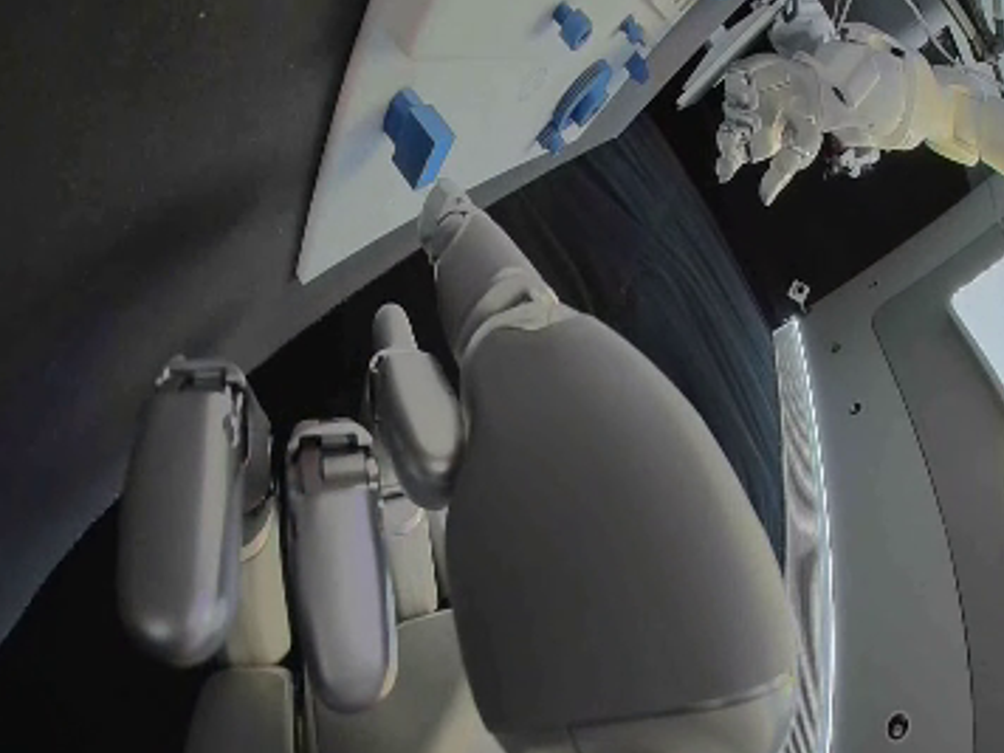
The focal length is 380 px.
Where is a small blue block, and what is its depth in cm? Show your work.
Location: (421, 136)
Opposite edges: (393, 159), (439, 113)
Span in pixels = √((439 − 393)² + (159 − 113)²) = 65 px
Actual span ≈ 2.2 cm
Distance from the camera = focal length × actual span / span in pixels = 380 × 2.2 / 65 = 12.9 cm
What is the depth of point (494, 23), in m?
0.11
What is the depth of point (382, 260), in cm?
26.8
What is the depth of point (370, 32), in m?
0.09
